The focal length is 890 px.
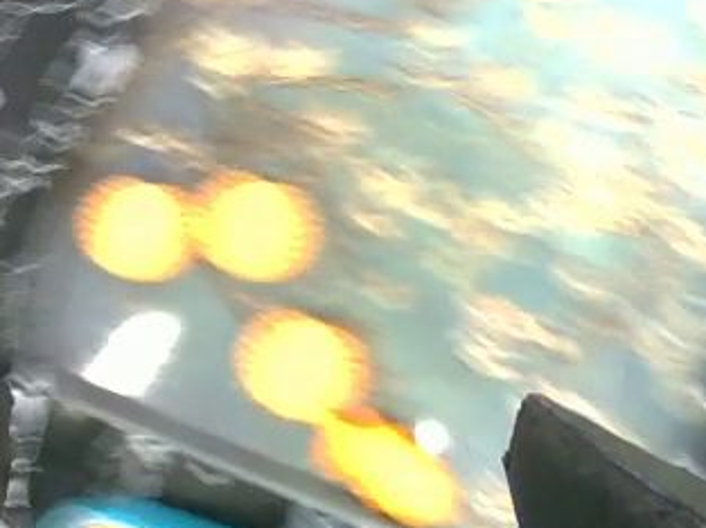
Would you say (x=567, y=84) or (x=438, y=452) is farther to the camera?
(x=567, y=84)

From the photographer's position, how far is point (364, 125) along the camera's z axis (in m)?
0.431

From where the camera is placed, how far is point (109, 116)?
0.433 metres

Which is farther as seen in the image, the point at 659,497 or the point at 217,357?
the point at 217,357

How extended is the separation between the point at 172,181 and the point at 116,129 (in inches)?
1.56

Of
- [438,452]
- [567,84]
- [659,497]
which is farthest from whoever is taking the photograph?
[567,84]

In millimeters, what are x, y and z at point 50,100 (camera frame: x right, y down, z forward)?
(-154, -83, 439)

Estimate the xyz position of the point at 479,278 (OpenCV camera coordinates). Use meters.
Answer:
(0.058, 0.007, 0.421)

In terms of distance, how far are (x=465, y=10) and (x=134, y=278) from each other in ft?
0.676

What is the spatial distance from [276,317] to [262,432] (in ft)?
0.178

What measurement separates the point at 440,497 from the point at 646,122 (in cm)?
20.0

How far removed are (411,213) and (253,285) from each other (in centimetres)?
8.2

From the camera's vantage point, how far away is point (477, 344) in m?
0.417

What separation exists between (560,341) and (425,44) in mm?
156

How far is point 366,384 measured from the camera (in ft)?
1.355

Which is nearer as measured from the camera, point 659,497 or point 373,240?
point 659,497

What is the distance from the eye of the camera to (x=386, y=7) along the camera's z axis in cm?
44.1

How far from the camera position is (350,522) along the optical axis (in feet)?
1.295

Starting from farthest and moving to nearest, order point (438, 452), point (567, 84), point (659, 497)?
point (567, 84) → point (438, 452) → point (659, 497)

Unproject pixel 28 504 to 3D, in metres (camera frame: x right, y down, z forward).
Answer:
(-0.157, 0.116, 0.409)

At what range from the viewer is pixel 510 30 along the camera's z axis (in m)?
0.439

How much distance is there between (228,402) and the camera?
1.351 ft

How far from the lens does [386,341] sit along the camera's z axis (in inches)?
16.38
